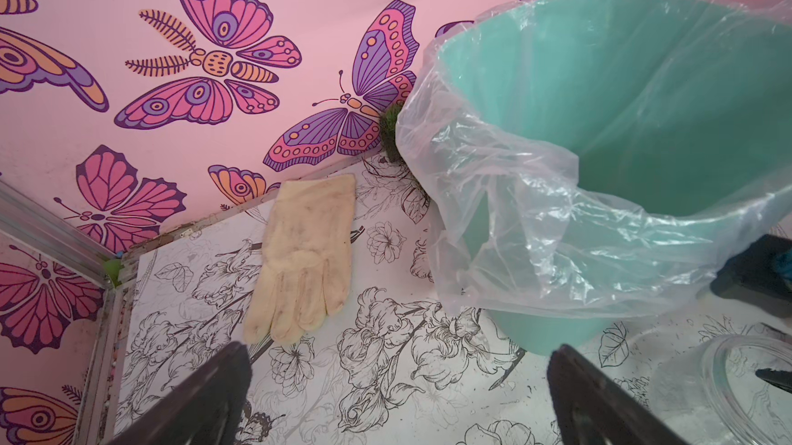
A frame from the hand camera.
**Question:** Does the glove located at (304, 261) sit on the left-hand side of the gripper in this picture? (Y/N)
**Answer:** Y

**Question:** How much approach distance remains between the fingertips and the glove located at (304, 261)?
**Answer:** 0.277 meters

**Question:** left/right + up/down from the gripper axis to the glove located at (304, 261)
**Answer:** left by 0.134 meters, down by 0.191 meters

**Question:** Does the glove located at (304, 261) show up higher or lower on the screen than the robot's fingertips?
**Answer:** higher

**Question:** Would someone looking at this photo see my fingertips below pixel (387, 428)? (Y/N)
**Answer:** N

